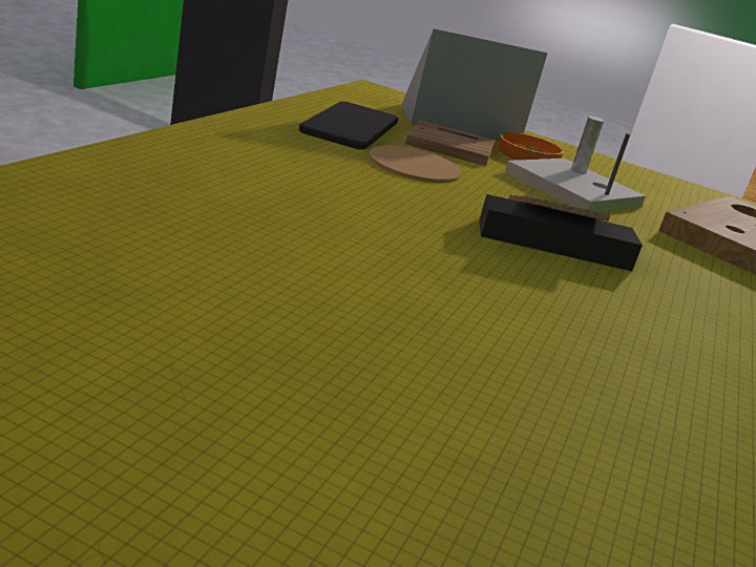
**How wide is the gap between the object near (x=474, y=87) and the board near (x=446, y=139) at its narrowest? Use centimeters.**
1.9 cm.

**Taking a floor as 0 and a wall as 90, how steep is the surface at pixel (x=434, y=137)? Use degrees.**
2°.

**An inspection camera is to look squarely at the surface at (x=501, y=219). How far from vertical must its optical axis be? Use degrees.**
90°.

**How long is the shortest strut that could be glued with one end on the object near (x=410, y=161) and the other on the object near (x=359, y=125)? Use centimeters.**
0.6 cm.

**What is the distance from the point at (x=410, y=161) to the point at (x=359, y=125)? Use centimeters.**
9.8 cm.

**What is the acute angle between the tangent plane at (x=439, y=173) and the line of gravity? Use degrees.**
89°.

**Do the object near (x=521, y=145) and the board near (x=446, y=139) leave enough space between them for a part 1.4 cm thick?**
No.

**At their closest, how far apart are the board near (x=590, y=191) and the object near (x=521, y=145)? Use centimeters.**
0.6 cm.

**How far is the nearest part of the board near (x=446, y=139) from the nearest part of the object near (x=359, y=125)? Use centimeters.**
2.4 cm.

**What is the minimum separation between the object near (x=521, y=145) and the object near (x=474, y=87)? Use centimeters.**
0.7 cm.

